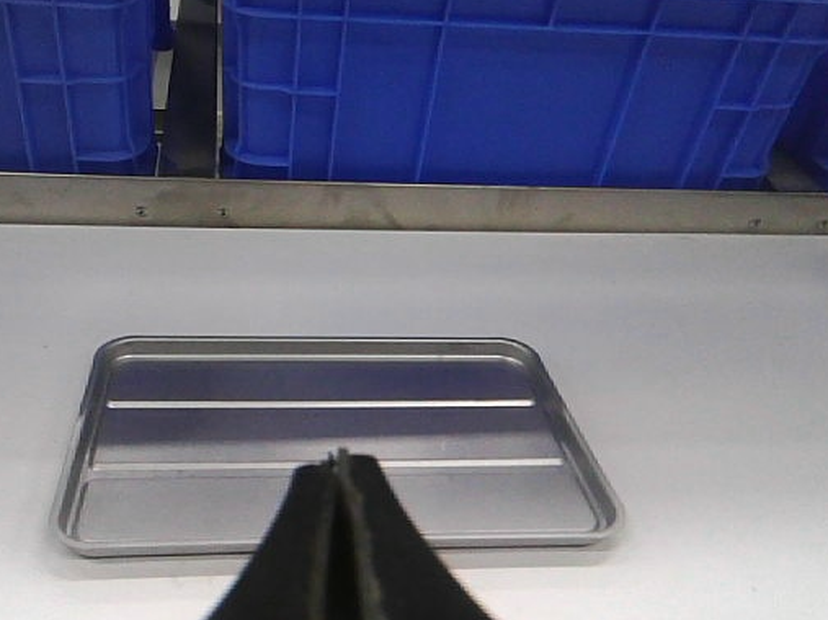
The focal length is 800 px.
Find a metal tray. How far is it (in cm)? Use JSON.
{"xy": [195, 426], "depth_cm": 38.8}
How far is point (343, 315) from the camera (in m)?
0.491
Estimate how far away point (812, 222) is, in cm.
63.1
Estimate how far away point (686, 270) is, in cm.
57.4
